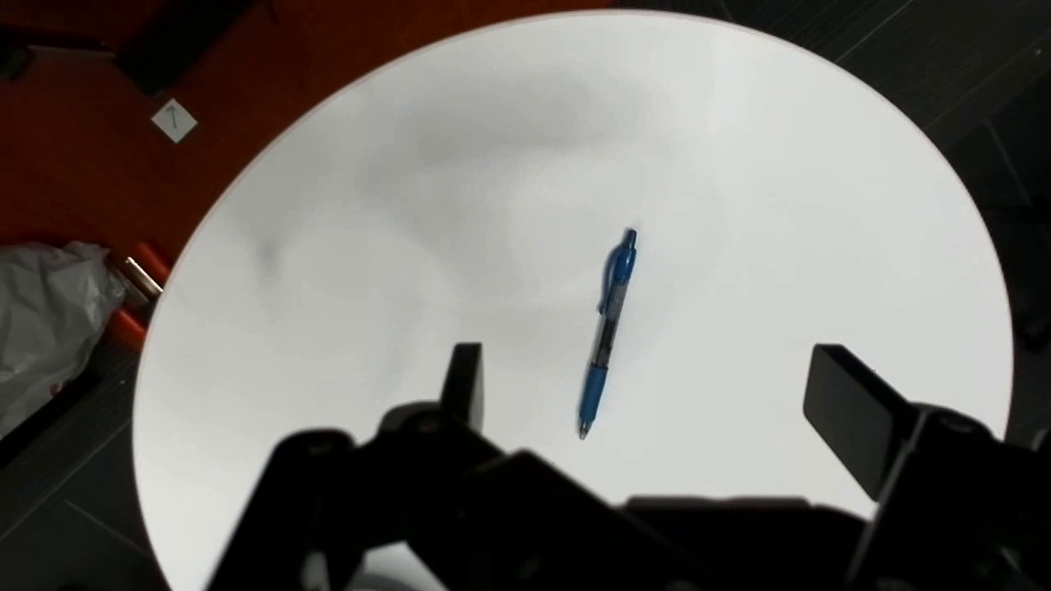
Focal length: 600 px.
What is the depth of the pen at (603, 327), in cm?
39.3
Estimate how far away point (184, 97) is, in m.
1.002
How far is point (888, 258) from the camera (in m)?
0.381
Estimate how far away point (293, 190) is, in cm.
33.6
